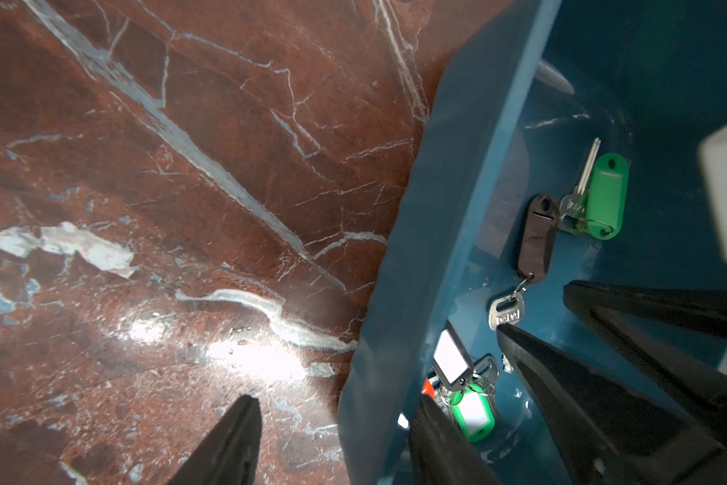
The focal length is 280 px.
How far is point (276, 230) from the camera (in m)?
0.128
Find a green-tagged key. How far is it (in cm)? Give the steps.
Position in the image: (607, 189)
Opposite edges: (588, 193), (625, 198)
Size in pixels = sqrt((625 - 588)^2 + (198 - 193)^2) = 37 px
True size: about 2.2 cm
Depth = focal length * true size / size in pixels = 280 * 2.2 / 37 = 16.6 cm
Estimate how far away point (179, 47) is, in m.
0.106
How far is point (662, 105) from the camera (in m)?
0.145
